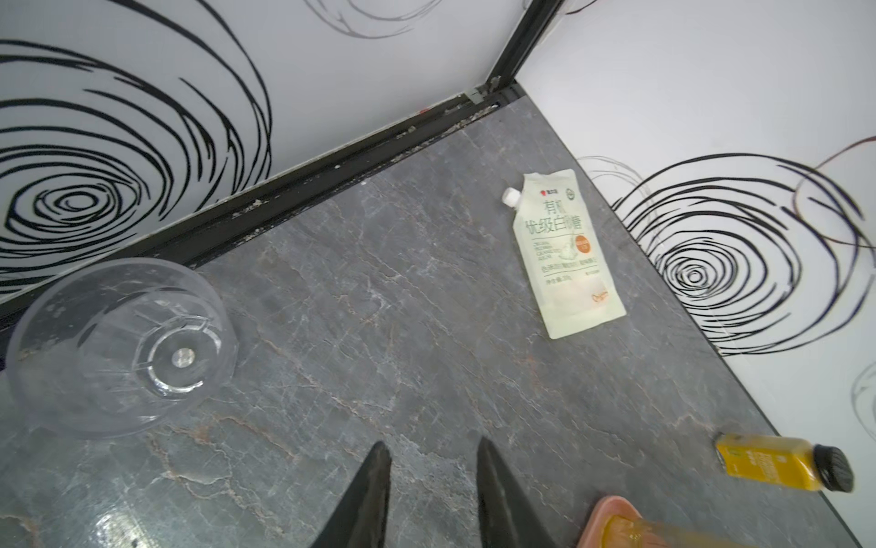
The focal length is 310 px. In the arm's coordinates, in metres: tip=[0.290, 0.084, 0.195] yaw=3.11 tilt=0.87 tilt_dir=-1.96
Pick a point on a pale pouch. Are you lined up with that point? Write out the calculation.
Pale pouch: at (564, 261)
Spot straight below the gripper: (345, 415)
Gap right in the picture ≈ 0.256 m
Gap up in the picture ≈ 0.166 m
Picture right, in the arm's axes = (cos(yaw), sin(yaw)) = (cos(3.11), sin(3.11)) = (-1.000, 0.032)
Picture up, in the arm's axes = (-sin(yaw), cos(yaw)) = (-0.032, -1.000)
Move = gap right × picture right + gap up × picture up = 0.256 × (-1.000, 0.032) + 0.166 × (-0.032, -1.000) = (-0.261, -0.158) m
Target = tip + move = (0.290, 0.084) + (-0.261, -0.158) = (0.029, -0.074) m
Distance to move = √((-0.261)² + (-0.158)²) = 0.305 m
Lined up (within 0.02 m)? 0.305 ≥ 0.02, so no
